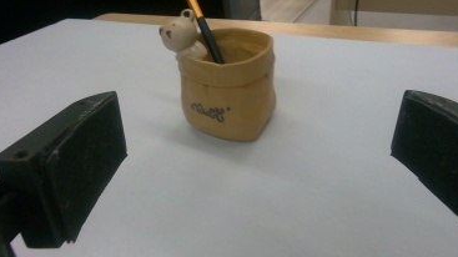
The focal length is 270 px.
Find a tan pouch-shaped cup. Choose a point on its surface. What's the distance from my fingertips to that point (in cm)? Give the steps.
Where the fingertips would meet: pixel (260, 123), depth ≈ 11.2 cm
Tan pouch-shaped cup: pixel (227, 90), depth ≈ 20.3 cm
Ahead = object depth − fingertip depth = 20.3 − 11.2 = 9.1 cm
Right of the fingertips ≈ -1.7 cm
Down from the fingertips ≈ -1.9 cm
Total distance = √(ahead² + right² + down²) = √(9.1² + (-1.7)² + (-1.9)²) = 9.5 cm
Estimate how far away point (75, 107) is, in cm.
7.5
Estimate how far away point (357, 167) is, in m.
0.198
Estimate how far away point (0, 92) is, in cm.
36.9
